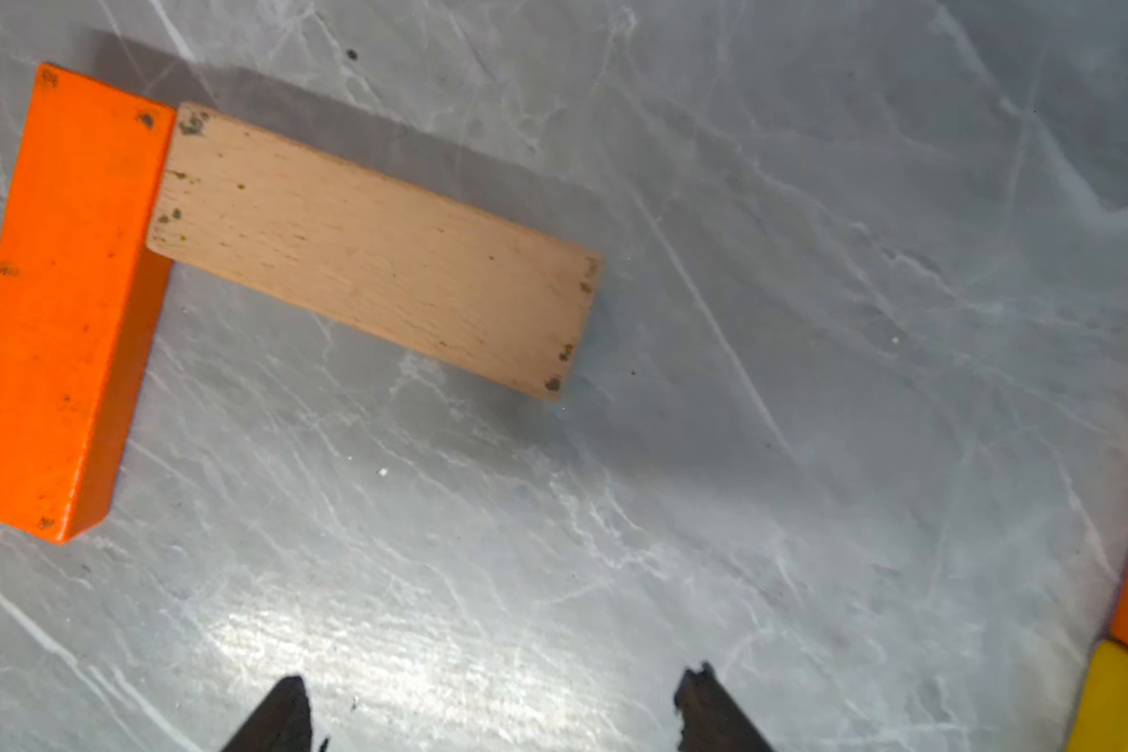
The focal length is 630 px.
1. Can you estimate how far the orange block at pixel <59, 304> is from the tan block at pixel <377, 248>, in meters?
0.067 meters.
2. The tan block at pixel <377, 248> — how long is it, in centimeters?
8.9 centimeters.
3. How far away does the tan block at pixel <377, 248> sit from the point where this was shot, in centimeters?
12.4 centimeters.
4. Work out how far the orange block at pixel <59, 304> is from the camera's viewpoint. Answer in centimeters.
12.8 centimeters.
